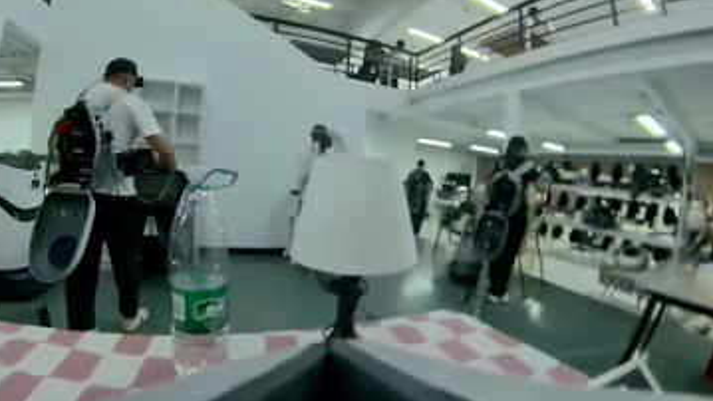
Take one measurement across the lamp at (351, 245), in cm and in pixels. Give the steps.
Actual span: about 18.6 cm
Edge pixels: (292, 245), (416, 245)
Apparent span = 416 - 292 = 124 px
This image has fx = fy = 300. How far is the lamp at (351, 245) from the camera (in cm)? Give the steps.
Distance from the camera = focal length * actual span / apparent span = 300 * 18.6 / 124 = 45.0 cm
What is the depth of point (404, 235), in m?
0.430
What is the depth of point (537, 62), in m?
2.656
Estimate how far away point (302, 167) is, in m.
3.160
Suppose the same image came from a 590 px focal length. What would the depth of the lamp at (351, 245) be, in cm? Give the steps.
Distance from the camera = focal length * actual span / apparent span = 590 * 18.6 / 124 = 88.5 cm
